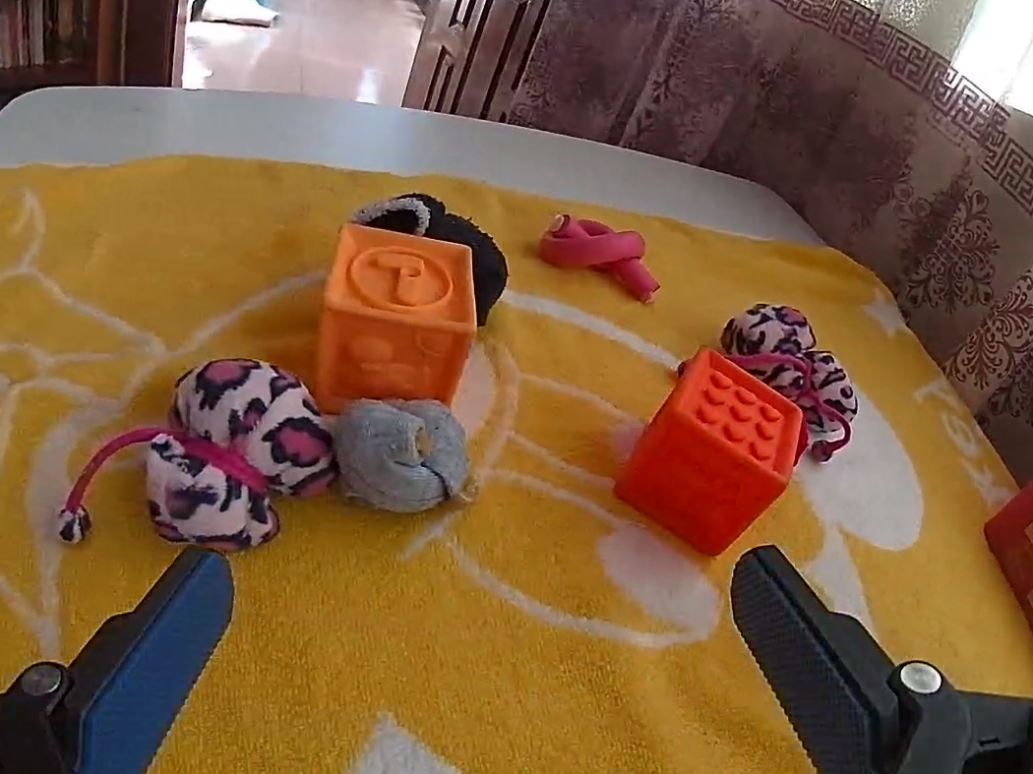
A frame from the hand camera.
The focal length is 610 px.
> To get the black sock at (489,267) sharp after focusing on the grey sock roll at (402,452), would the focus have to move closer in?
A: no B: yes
A: no
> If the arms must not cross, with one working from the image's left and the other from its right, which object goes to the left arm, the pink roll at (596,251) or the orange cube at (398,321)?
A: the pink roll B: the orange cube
B: the orange cube
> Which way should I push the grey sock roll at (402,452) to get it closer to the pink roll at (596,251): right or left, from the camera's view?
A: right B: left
A: right
